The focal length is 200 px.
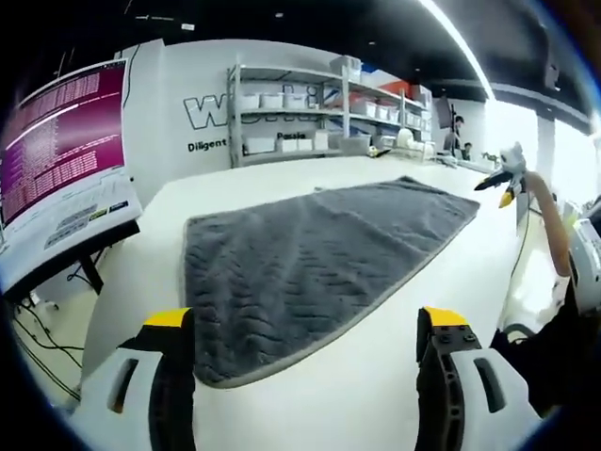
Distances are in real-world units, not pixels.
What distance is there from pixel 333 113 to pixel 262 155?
1.185 m

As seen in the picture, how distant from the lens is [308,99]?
2.780m

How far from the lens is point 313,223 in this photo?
13.05 inches

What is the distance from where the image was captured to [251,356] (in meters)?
0.126

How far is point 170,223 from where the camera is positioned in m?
0.377

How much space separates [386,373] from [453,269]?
0.575ft

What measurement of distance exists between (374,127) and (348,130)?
1524mm

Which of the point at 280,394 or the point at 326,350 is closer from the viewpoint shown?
the point at 280,394

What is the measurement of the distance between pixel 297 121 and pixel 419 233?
3.018m

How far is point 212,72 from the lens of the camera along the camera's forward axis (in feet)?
6.243

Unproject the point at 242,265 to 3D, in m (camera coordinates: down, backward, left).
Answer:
(0.048, -0.230, 0.070)

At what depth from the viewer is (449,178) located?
780 millimetres

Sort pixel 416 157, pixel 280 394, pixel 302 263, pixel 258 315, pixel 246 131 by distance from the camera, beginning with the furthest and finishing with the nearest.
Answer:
pixel 246 131, pixel 416 157, pixel 302 263, pixel 258 315, pixel 280 394

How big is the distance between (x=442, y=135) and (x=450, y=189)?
5498mm

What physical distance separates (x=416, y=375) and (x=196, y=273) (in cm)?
24.9

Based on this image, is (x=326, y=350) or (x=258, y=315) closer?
(x=326, y=350)

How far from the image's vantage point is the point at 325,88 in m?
2.786

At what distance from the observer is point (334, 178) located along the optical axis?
682mm

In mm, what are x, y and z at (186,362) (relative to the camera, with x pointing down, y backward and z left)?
(60, -62, 50)

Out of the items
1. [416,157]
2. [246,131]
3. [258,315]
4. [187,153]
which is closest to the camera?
[258,315]

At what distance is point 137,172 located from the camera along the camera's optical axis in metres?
1.781

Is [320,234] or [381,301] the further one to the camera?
[320,234]

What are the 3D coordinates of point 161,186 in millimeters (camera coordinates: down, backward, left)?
(-493, -2086, 1791)
